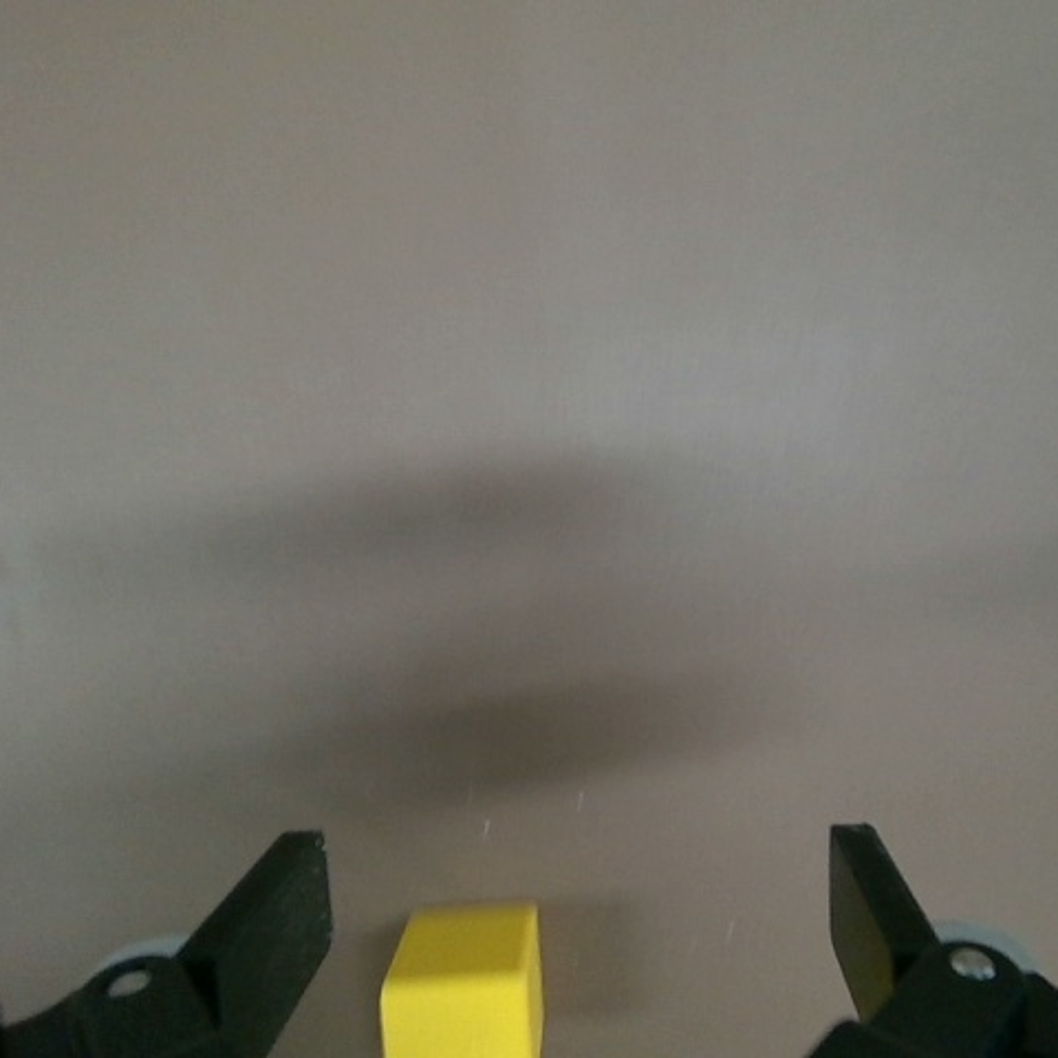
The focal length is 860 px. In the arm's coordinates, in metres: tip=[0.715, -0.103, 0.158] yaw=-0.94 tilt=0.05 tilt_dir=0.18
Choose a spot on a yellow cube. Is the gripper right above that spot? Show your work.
Yellow cube: at (461, 992)
Spot straight below the gripper: (595, 655)
Offset right in the picture ≈ -0.046 m
Offset up in the picture ≈ -0.107 m
Picture right, in the arm's axes = (cos(yaw), sin(yaw)) = (cos(-0.94), sin(-0.94)) = (0.590, -0.808)
Picture up, in the arm's axes = (-sin(yaw), cos(yaw)) = (0.808, 0.590)
Move = offset right × picture right + offset up × picture up = -0.046 × (0.590, -0.808) + (-0.107) × (0.808, 0.590) = (-0.114, -0.026) m
Goal = tip + move = (0.715, -0.103) + (-0.114, -0.026) = (0.601, -0.129) m
Distance to move = √((-0.114)² + (-0.026)²) = 0.117 m
Lined up (within 0.02 m)? 0.117 ≥ 0.02, so no
